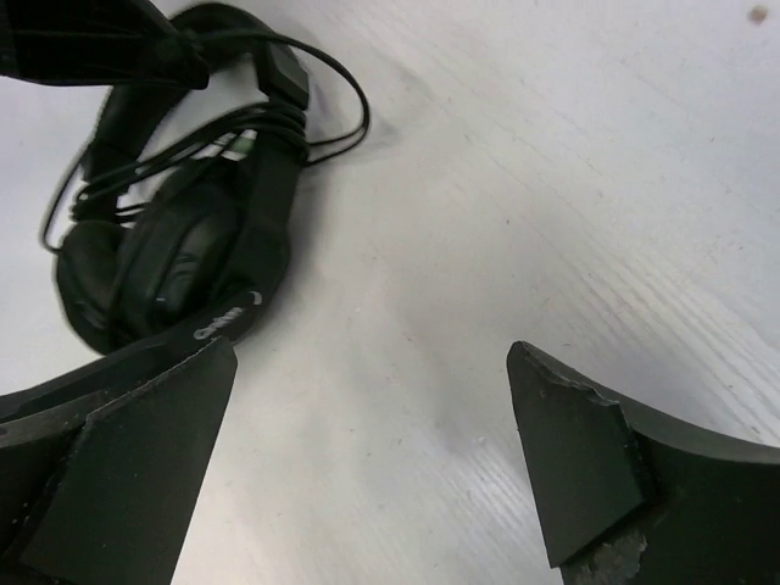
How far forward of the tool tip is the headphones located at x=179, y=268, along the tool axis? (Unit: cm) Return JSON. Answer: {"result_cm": 5.9}
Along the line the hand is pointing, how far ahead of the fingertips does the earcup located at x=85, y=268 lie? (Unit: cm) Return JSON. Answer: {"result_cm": 8.5}
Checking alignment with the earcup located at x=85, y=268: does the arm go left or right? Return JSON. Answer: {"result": "left"}
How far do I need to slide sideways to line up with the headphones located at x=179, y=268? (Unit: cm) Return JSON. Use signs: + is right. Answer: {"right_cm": -8.6}
